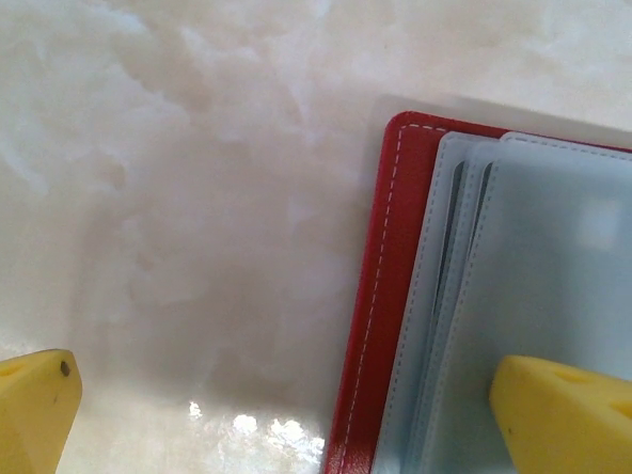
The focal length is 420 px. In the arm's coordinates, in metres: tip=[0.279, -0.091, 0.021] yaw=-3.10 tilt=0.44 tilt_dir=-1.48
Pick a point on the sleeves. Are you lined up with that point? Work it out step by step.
Sleeves: at (547, 282)
Going straight down, the gripper lands at: (288, 356)
Error right in the image ~ 0.058 m
Error up in the image ~ 0.022 m
Image right, in the arm's axes = (cos(yaw), sin(yaw)) = (cos(-3.10), sin(-3.10)) = (-0.999, -0.042)
Image up, in the arm's axes = (-sin(yaw), cos(yaw)) = (0.042, -0.999)
Move = error right * image right + error up * image up = 0.058 * (-0.999, -0.042) + 0.022 * (0.042, -0.999) = (-0.057, -0.024) m
Target = tip + move = (0.279, -0.091) + (-0.057, -0.024) = (0.222, -0.115) m
Distance to move = sqrt((-0.057)**2 + (-0.024)**2) = 0.062 m
Lined up (within 0.02 m)? 0.062 >= 0.02, so no
